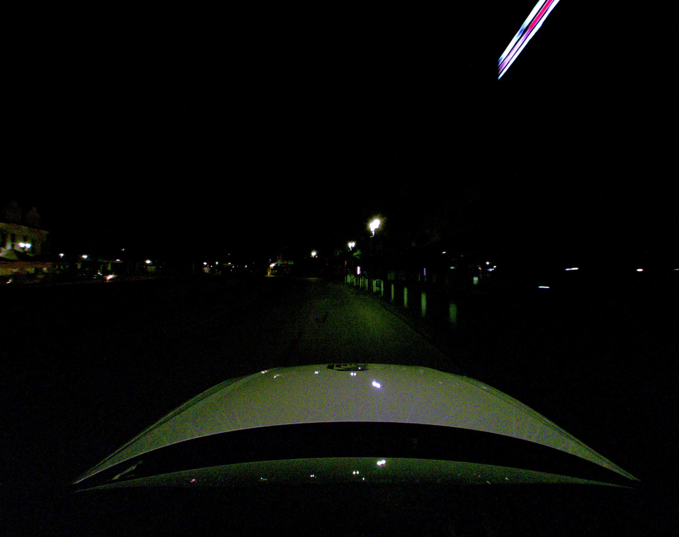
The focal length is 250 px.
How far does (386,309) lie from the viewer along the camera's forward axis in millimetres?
9898

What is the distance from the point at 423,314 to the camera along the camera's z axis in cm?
759

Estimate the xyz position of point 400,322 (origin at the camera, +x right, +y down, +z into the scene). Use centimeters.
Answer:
(162, 158, 730)

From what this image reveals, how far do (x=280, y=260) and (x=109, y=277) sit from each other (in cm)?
3559

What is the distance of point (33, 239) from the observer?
120 ft

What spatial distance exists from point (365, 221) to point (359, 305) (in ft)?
78.1

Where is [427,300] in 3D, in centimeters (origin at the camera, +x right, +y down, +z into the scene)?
(374, 149, 1136)

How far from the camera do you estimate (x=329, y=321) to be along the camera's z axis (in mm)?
7681

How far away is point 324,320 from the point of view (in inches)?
308

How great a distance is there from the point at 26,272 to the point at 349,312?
3587 centimetres

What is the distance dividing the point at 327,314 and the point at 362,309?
1769 mm

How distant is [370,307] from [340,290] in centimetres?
840

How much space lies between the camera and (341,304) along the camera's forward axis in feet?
37.8

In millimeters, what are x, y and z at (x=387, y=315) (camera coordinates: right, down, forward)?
(1458, 1615, 8563)

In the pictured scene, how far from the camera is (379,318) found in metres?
8.04

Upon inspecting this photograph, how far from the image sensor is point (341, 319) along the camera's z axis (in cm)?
784

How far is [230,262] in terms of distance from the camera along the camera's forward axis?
66.2 meters
